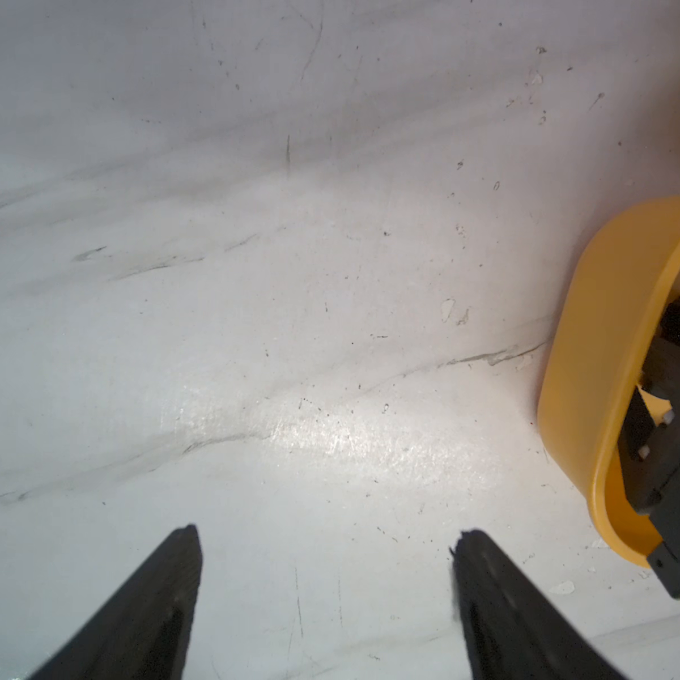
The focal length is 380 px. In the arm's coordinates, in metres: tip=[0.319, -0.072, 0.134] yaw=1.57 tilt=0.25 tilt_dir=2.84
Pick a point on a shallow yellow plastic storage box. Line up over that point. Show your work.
Shallow yellow plastic storage box: at (638, 256)
Spot straight below the gripper: (320, 380)
Offset right in the image ~ 0.127 m
Offset up in the image ~ 0.064 m
Image right, in the arm's axes = (cos(yaw), sin(yaw)) = (cos(1.57), sin(1.57)) = (0.001, 1.000)
Image up, in the arm's axes = (-sin(yaw), cos(yaw)) = (-1.000, 0.001)
Move = offset right * image right + offset up * image up = 0.127 * (0.001, 1.000) + 0.064 * (-1.000, 0.001) = (-0.064, 0.127) m
Goal = tip + move = (0.319, -0.072) + (-0.064, 0.127) = (0.255, 0.055) m
Length of the move = sqrt((-0.064)**2 + 0.127**2) = 0.142 m
Lined up before moving (within 0.02 m)? 0.142 >= 0.02, so no
